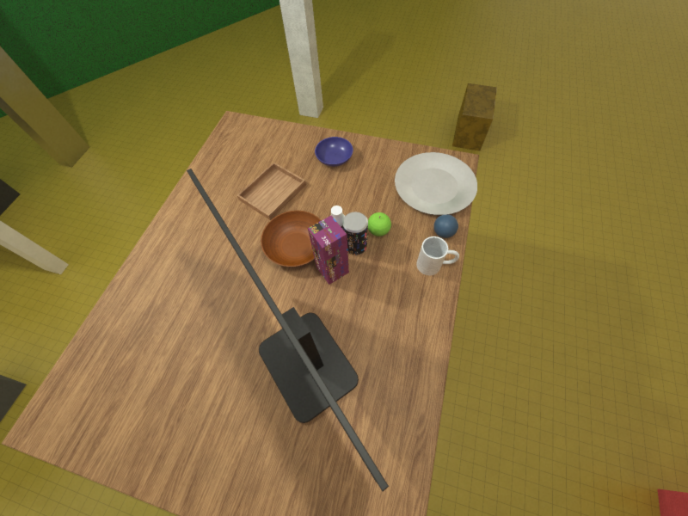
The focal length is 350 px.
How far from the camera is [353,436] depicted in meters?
0.362

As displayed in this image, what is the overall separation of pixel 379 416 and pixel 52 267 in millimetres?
2115

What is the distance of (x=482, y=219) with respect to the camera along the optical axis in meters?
2.089

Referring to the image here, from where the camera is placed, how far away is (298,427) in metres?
0.768

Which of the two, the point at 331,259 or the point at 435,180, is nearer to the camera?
the point at 331,259

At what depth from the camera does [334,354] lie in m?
0.834

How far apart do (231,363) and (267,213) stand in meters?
0.435

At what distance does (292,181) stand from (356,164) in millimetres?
218

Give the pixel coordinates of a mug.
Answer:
(433, 250)

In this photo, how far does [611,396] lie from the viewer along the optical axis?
1.589 meters

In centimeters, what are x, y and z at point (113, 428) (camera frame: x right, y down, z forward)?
(-52.1, 38.7, 78.2)

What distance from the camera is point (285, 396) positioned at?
79.2 cm

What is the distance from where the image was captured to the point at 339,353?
0.836m

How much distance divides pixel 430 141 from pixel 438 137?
7.2 cm

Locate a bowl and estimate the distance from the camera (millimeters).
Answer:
(289, 238), 1008 millimeters

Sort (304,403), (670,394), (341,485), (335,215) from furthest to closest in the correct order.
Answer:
(670,394), (335,215), (304,403), (341,485)

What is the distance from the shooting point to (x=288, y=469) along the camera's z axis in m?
0.731

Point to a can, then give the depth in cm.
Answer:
[356, 232], 87.3 cm

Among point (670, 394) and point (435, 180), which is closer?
point (435, 180)

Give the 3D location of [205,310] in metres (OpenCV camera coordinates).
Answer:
(-0.368, 0.138, 0.914)
